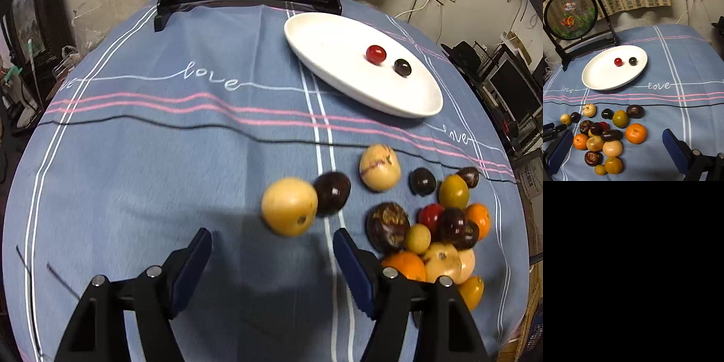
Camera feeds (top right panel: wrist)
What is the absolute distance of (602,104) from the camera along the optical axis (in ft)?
1.03

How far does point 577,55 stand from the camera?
553mm

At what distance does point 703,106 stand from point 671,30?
1.474 ft

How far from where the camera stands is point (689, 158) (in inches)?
2.40

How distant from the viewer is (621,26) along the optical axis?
101.6cm

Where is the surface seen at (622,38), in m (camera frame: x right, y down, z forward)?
(-0.054, -0.299, 0.561)

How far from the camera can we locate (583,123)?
0.26 metres

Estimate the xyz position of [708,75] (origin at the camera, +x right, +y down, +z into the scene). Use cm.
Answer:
(23.9, -5.1, 27.6)

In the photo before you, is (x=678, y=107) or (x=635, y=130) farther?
(x=678, y=107)

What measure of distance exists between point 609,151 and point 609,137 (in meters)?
0.03

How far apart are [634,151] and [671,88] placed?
193 mm

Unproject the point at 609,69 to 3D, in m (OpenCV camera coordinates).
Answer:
(-0.095, -0.086, 0.409)

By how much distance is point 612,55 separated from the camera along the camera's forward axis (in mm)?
454

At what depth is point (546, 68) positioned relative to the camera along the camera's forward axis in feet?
3.78

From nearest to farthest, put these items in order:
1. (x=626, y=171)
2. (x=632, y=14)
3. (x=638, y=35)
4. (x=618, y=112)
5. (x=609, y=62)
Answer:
(x=626, y=171), (x=618, y=112), (x=609, y=62), (x=638, y=35), (x=632, y=14)

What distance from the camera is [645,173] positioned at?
0.17 metres

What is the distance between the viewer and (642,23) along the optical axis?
98.3 centimetres

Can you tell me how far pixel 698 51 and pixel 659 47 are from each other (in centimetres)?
16.4

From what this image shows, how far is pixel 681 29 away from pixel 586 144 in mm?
674

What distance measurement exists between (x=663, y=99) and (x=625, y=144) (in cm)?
14.6

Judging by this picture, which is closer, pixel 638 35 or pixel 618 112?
pixel 618 112

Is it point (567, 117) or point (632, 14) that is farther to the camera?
point (632, 14)

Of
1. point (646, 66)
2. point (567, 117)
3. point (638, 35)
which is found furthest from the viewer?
point (638, 35)
